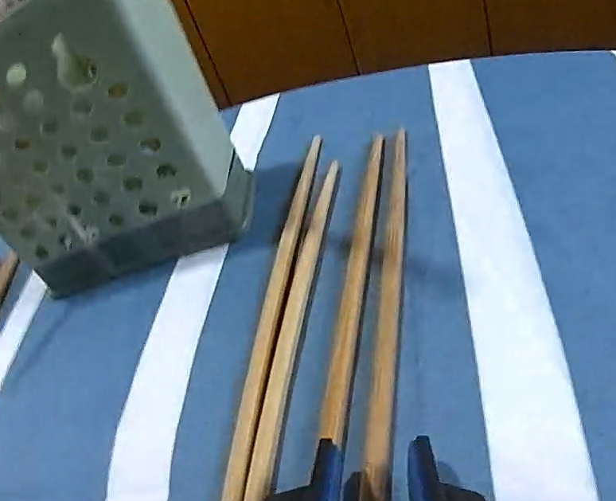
Tell me how far into the scene point column 298, row 69 sits, measured from the camera. Report lengths in centimetres. Digits only.
133.2
Find the distance between point column 117, row 292 and point column 298, row 69. Report lengths in centimetres. Digits only.
122.1
how far between point column 127, row 52 and point column 199, row 169
Report lengths in centimetres. Digits only.
6.2
